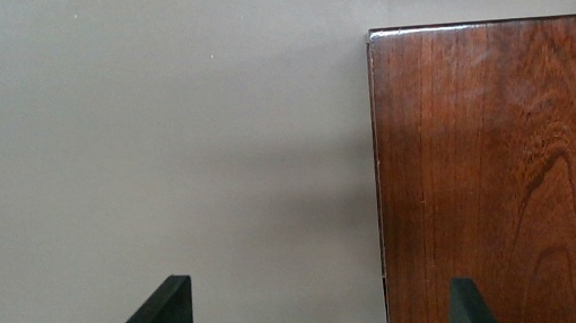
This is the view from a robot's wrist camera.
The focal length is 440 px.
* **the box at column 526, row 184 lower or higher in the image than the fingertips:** higher
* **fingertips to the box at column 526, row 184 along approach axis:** 21 cm
